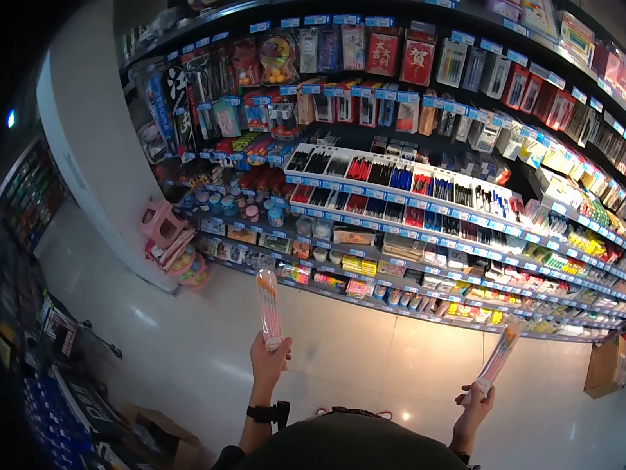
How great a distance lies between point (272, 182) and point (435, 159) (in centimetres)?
103.3

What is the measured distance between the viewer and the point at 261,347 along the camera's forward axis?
483 millimetres

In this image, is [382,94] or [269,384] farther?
[382,94]

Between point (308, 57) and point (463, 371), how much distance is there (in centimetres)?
252.2

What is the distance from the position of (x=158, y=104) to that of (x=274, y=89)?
1.16 m

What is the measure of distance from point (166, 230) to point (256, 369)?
1.83m

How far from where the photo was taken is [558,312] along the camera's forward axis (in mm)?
1101

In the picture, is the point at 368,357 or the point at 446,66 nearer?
the point at 446,66

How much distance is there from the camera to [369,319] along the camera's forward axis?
1833mm

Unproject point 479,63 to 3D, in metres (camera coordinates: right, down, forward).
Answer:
(0.627, -0.731, 0.616)

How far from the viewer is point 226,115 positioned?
1256mm

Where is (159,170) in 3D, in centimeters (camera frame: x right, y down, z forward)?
(-136.8, -57.1, 173.9)

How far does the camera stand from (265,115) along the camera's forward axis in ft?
3.95

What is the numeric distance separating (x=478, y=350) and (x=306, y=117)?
7.198ft

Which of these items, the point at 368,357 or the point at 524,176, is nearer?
the point at 524,176

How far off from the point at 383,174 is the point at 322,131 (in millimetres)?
521

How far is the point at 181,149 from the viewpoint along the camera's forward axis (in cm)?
166.0

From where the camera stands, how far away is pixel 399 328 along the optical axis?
1720 mm

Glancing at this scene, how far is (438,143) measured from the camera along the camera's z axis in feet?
3.95

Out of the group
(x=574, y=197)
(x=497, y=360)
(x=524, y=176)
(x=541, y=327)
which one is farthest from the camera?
(x=541, y=327)

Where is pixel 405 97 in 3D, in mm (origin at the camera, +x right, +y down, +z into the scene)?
(316, -519, 737)

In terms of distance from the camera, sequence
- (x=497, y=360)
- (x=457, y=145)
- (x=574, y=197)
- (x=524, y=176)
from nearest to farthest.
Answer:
1. (x=497, y=360)
2. (x=574, y=197)
3. (x=524, y=176)
4. (x=457, y=145)

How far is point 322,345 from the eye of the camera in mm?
1737
